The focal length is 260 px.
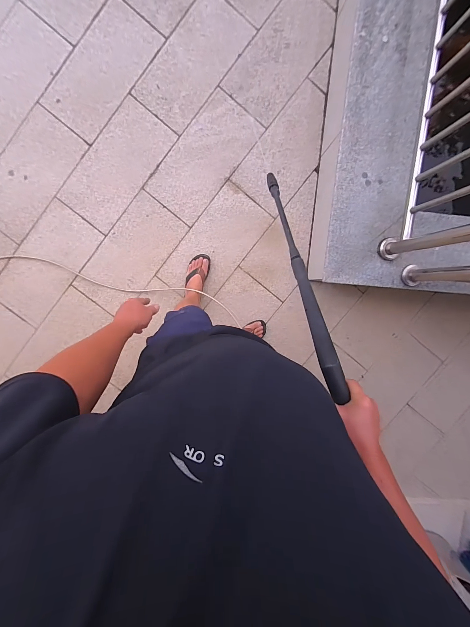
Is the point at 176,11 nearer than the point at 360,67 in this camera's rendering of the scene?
No

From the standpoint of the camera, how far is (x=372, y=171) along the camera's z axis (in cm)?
106.6

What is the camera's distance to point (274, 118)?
4.271 ft

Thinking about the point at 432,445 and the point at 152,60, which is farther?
the point at 432,445

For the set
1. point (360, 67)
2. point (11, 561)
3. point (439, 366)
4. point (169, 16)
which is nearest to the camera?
point (11, 561)

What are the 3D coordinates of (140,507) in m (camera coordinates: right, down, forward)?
(-0.051, 0.105, 0.142)

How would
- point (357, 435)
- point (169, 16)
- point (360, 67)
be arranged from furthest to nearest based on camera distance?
point (169, 16)
point (360, 67)
point (357, 435)

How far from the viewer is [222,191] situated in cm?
133.3

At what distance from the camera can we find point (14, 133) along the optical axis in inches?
50.24

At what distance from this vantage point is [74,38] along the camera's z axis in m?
1.237

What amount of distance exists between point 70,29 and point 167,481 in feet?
6.369

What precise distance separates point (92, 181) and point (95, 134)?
0.218 metres

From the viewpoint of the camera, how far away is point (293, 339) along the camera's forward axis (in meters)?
1.434

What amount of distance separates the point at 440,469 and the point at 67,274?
7.689 feet

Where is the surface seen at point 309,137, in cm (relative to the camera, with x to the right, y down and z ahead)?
(37.8, -88.9, 132.9)

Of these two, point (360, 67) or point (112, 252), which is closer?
point (360, 67)

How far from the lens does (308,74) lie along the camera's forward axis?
1.300 meters

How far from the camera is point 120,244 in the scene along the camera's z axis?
1.353 m

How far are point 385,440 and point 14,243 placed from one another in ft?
7.666

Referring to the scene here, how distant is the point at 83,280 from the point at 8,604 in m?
1.459

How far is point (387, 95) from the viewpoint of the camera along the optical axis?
3.405 feet

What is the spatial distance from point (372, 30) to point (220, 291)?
1208mm

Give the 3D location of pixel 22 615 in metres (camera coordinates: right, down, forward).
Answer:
(-0.081, 0.115, 0.100)
